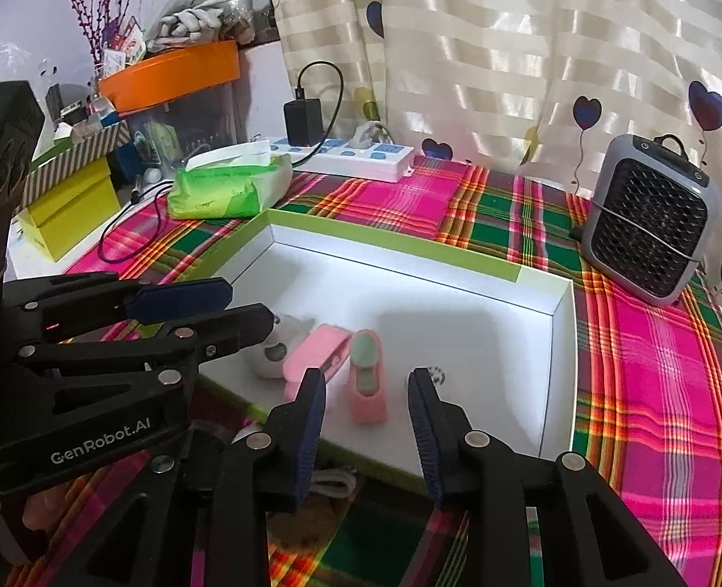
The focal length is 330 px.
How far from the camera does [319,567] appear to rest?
0.107 metres

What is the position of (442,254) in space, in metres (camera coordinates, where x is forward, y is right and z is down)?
(0.218, 0.056, -0.027)

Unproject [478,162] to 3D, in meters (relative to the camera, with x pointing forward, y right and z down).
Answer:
(0.419, 0.169, -0.188)

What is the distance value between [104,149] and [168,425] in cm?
47.2

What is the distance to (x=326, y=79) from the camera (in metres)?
0.418

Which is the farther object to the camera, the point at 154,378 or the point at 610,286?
the point at 610,286

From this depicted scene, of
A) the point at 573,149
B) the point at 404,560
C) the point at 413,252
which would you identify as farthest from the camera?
the point at 573,149

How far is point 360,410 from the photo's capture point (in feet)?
0.497

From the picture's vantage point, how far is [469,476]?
0.068 meters

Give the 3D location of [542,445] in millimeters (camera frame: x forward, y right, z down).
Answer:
(142, 98, 82)

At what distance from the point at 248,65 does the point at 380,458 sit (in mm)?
632

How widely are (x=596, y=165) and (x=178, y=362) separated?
477 mm

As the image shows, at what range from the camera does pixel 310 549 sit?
114mm

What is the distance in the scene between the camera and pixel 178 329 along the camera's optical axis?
0.345 ft

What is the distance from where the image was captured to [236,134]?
547 millimetres

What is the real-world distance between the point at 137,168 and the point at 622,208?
722 mm

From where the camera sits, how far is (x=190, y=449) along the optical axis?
0.420 feet

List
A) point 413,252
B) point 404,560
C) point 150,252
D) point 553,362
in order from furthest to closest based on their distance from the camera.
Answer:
point 150,252 → point 413,252 → point 553,362 → point 404,560

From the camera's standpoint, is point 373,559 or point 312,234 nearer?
point 373,559

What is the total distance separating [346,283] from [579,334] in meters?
0.180

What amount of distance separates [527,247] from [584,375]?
14.1 centimetres

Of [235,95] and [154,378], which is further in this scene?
[235,95]

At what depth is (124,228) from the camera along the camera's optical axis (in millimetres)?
341
